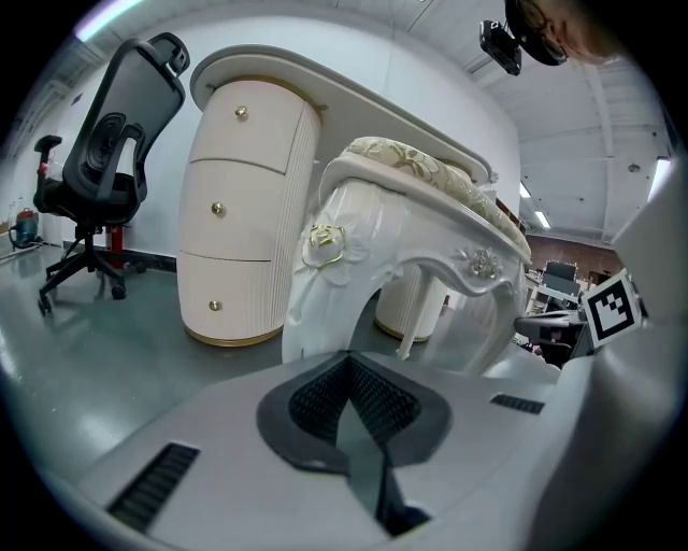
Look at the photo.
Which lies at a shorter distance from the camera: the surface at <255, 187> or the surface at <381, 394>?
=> surface at <381, 394>
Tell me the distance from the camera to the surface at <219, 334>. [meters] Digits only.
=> 0.354
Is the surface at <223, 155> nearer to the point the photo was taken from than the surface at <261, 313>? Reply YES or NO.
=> YES
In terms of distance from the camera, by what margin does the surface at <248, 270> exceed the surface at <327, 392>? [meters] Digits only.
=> 0.278
